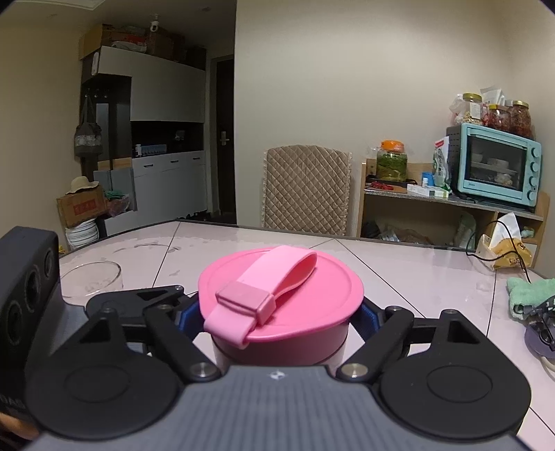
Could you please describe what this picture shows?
A black gripper is around a round object with a pink top at a pale table, in a room with a wooden shelf unit, a teal oven-like appliance and a tall cabinet in the background.

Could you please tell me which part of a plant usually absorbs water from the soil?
The roots

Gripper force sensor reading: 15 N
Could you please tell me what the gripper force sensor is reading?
The gripper force sensor is reading 15 N.

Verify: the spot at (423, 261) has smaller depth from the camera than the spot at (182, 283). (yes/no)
no

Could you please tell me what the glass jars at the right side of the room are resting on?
On top of the teal oven-like appliance

